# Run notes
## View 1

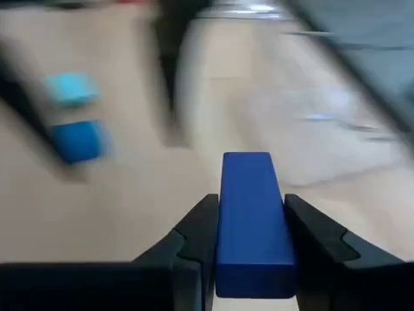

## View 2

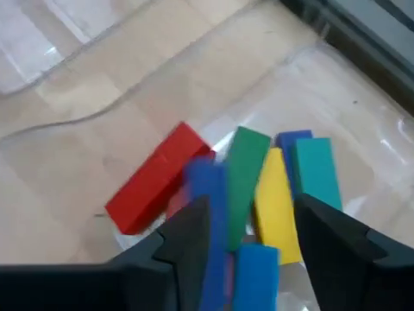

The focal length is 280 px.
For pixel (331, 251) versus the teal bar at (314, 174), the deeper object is the teal bar at (314, 174).
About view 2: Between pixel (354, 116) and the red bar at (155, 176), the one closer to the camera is the red bar at (155, 176).
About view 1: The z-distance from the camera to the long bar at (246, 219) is 8.7 cm.
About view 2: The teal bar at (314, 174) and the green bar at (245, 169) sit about 4.6 cm from each other.
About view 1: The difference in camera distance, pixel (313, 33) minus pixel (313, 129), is 16.9 cm.
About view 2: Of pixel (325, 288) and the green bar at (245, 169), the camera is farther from the green bar at (245, 169).
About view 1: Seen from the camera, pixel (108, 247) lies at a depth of 22.1 cm.
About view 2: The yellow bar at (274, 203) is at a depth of 18.1 cm.
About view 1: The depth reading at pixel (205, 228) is 7.5 cm.
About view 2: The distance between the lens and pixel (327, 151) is 18.4 cm.
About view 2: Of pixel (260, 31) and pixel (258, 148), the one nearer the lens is pixel (258, 148).
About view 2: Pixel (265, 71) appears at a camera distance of 22.9 cm.
